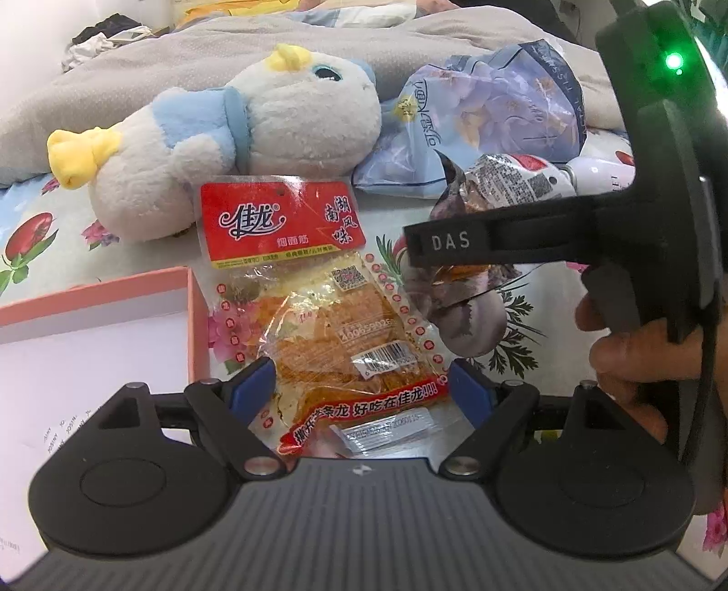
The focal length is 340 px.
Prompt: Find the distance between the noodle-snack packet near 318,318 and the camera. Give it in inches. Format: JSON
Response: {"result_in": 6.5}

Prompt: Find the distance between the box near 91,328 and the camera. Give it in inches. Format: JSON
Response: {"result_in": 6.1}

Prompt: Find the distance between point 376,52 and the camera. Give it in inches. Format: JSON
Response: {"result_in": 12.2}

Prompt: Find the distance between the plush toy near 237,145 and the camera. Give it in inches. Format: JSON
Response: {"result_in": 7.2}

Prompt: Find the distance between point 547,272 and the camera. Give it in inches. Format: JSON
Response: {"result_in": 8.5}

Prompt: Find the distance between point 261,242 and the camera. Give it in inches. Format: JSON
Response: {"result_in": 6.9}

